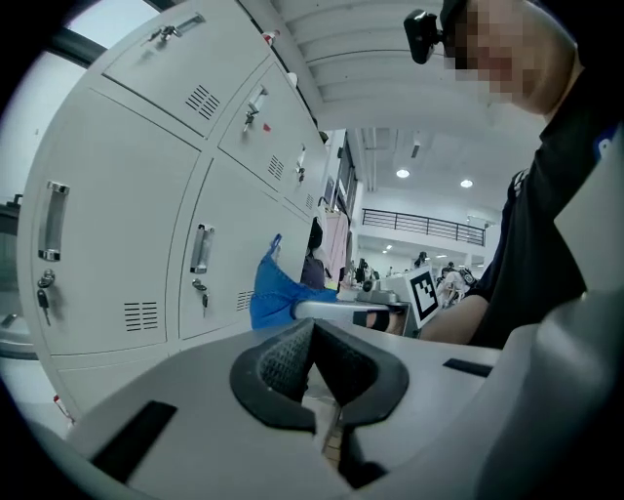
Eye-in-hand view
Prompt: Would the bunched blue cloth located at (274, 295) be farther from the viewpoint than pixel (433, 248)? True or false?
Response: false

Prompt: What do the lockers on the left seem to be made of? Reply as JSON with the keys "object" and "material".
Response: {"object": "lockers", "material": "metal"}

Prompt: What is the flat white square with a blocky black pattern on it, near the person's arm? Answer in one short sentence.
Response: It is a printed fiducial marker tag.

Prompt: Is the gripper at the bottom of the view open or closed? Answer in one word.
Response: Open

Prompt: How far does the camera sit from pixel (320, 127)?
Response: 142.2 centimetres

